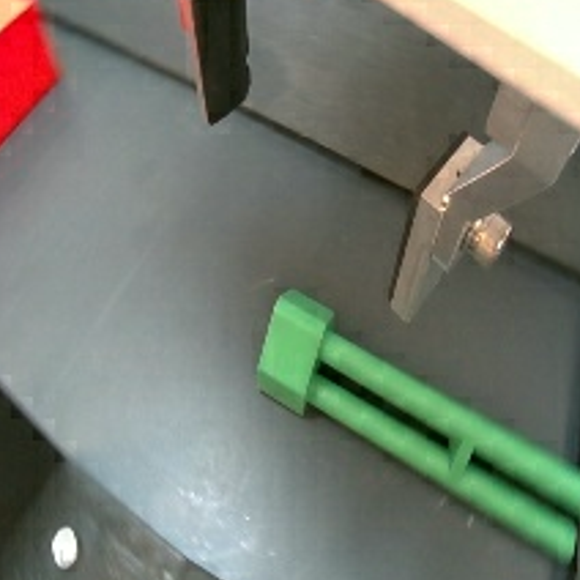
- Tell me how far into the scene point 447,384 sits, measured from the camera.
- Approx. 22.9 centimetres.
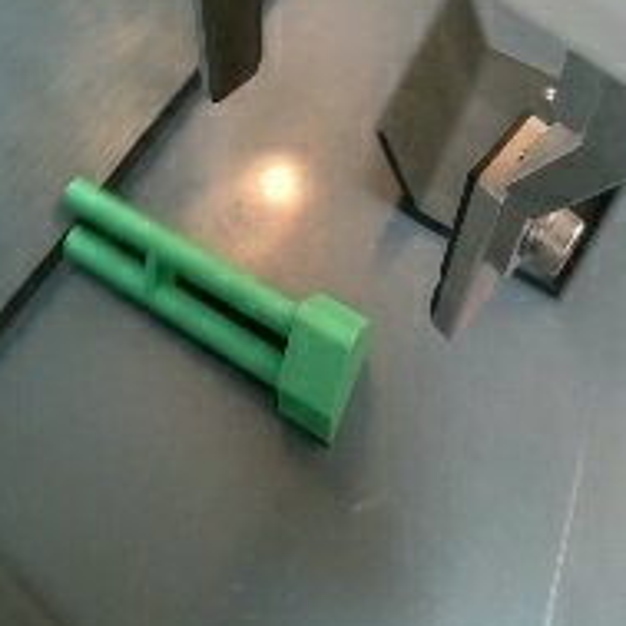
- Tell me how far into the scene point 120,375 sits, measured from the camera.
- Approx. 23.5 centimetres.
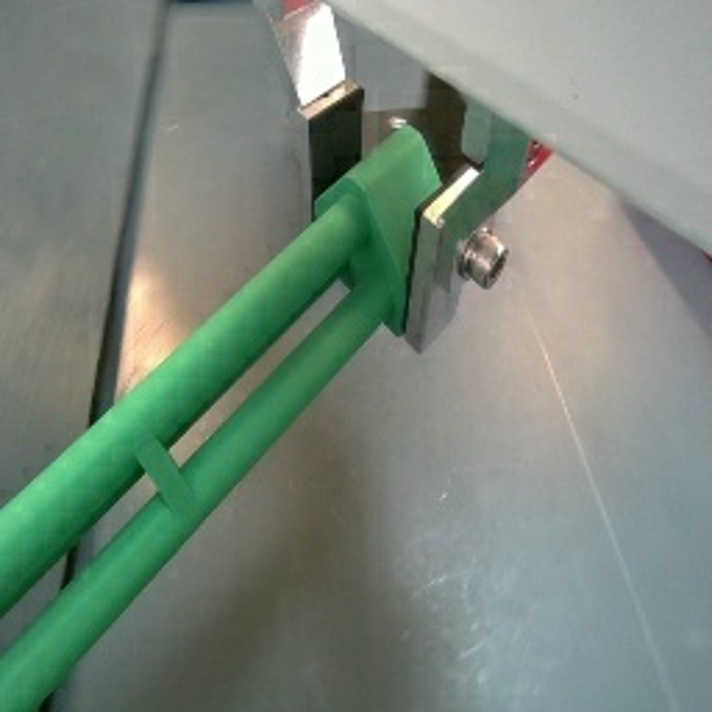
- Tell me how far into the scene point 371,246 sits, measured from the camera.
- Approx. 13.3 centimetres.
